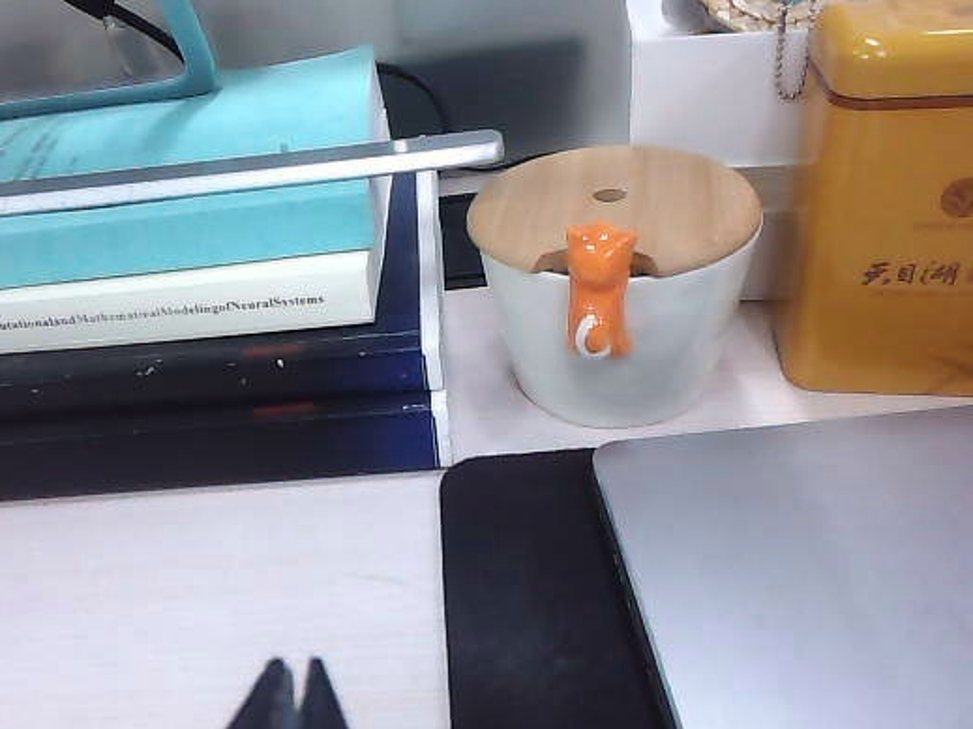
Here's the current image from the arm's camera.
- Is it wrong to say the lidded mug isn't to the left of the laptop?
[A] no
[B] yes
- B
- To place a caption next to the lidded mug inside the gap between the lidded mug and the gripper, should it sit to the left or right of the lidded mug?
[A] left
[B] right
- A
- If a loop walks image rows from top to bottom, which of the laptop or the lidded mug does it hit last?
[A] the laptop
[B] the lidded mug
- A
